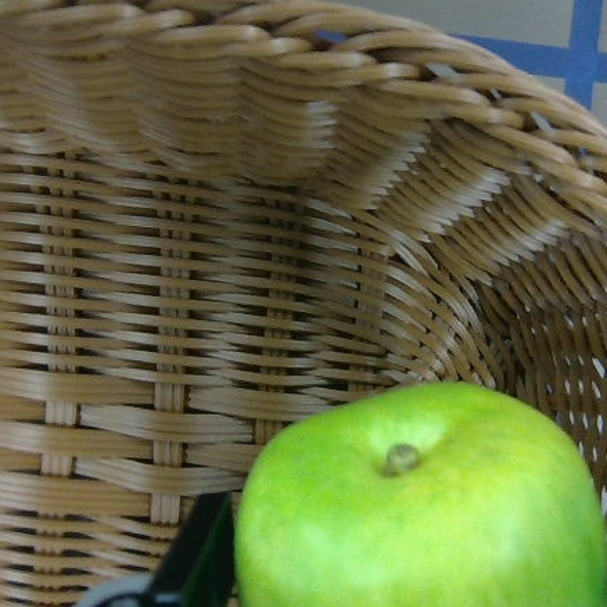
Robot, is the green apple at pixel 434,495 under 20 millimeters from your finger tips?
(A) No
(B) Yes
A

